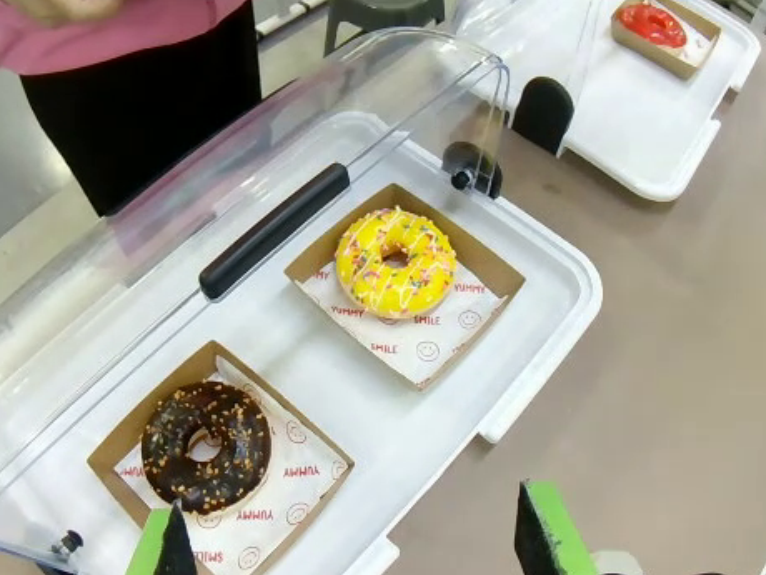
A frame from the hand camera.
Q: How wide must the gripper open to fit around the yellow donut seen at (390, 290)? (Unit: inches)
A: I'd say 3.6 in.
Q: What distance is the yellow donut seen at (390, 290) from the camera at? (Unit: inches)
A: It's roughly 17.7 in from the lens.
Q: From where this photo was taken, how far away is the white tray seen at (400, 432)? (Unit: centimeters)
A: Depth: 43.1 cm.
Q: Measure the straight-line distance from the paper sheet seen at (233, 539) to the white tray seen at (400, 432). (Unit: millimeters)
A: Just about 141 mm.
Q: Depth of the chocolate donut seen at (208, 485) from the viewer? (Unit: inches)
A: 15.1 in or so.
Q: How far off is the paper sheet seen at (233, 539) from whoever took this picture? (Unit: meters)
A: Maybe 0.396 m.
